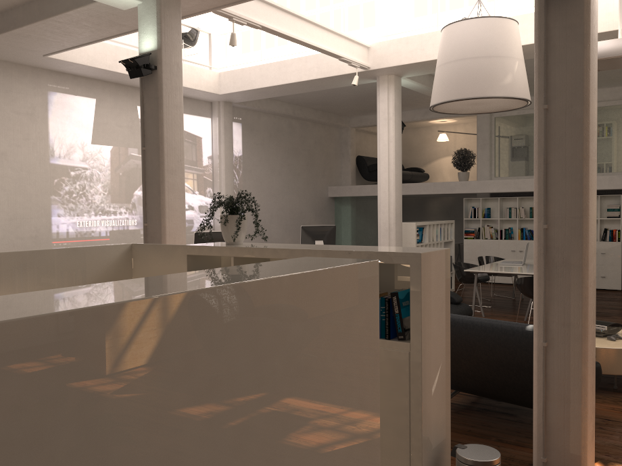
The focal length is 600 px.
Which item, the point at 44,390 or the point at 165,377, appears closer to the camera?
the point at 44,390

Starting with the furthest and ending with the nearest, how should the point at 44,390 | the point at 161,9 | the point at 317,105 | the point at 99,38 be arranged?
the point at 317,105 → the point at 99,38 → the point at 161,9 → the point at 44,390

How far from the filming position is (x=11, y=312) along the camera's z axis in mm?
1866

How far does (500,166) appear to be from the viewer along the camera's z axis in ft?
58.4

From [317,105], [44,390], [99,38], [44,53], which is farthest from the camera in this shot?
[317,105]

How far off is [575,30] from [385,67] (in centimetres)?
731

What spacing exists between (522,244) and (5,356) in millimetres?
16643

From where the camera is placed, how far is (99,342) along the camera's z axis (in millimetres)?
1992

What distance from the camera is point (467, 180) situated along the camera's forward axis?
18.9 meters

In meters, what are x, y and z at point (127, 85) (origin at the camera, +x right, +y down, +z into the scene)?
(-4.02, -3.24, 13.09)

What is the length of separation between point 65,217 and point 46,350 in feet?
35.7

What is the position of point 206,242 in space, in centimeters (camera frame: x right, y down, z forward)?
(-200, 18, 1147)

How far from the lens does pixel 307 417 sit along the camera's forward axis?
3.03 metres

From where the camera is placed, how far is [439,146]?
74.8 ft

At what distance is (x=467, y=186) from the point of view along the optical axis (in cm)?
1728

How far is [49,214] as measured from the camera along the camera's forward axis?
1160 centimetres

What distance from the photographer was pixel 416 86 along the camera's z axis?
13.7 meters

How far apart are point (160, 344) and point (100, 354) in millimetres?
263

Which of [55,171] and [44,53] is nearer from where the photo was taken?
[44,53]

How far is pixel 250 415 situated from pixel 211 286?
64 centimetres

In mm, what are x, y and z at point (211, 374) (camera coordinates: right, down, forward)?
(-405, 579, 2443)

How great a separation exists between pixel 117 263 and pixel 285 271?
3.21 meters

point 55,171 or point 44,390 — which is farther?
point 55,171
